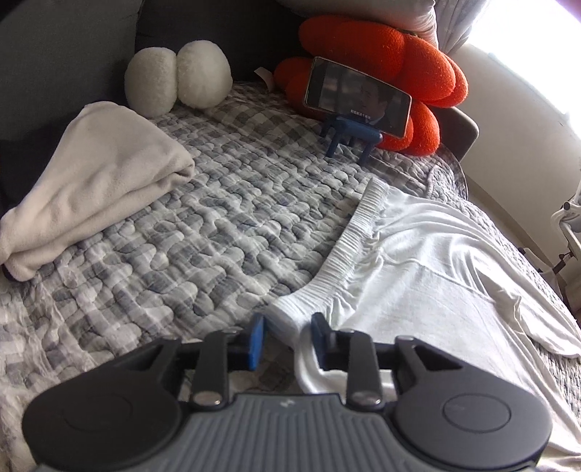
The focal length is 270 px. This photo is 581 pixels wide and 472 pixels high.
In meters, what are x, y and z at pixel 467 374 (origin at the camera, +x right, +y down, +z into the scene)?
(0.053, 0.034, 0.060)

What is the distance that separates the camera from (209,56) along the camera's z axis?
0.929 ft

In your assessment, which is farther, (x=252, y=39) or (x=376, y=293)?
(x=252, y=39)

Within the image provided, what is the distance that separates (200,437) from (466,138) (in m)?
0.766

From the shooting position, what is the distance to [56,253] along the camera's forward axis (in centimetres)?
14.6

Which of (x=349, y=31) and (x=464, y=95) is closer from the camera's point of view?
(x=349, y=31)

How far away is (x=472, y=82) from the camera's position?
1.331m

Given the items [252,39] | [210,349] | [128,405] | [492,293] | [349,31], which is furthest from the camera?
[252,39]

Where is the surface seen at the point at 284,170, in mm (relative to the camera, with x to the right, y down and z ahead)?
(-2, -99, 302)

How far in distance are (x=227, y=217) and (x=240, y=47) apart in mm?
433

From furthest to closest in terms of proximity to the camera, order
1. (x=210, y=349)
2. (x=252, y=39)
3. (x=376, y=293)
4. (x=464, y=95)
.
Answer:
(x=252, y=39) > (x=464, y=95) > (x=376, y=293) > (x=210, y=349)

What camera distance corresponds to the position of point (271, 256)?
0.215 meters

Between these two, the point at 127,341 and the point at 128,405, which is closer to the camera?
the point at 128,405

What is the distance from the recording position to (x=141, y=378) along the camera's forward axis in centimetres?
6.2

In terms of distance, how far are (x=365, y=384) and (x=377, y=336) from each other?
11.7 cm

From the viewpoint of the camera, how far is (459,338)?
0.189m

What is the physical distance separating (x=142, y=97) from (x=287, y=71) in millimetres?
296

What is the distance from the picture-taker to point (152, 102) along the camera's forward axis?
28.7cm

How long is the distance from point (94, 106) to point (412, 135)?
0.479 metres

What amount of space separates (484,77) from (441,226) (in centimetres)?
204.3

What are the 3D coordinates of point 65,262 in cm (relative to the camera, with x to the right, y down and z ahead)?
(-16.6, 0.4, 15.5)

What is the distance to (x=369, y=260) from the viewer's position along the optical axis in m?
0.226

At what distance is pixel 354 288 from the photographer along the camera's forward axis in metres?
0.199
